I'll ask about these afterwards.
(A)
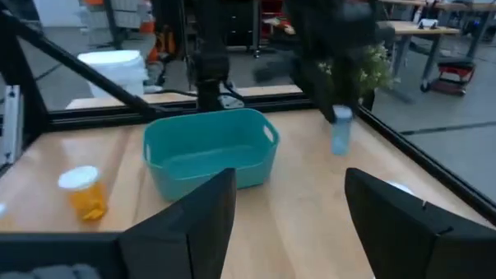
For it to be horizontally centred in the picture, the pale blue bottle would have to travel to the left.
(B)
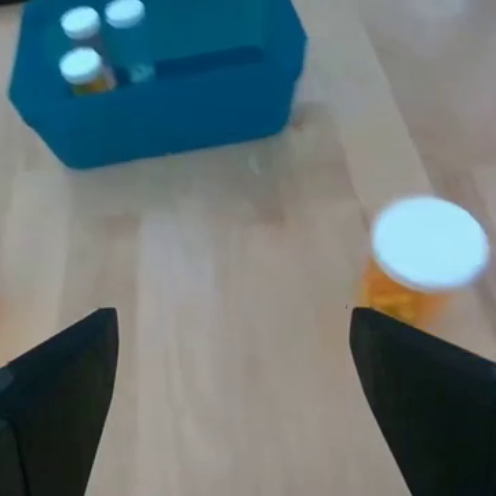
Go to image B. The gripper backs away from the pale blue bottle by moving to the right.
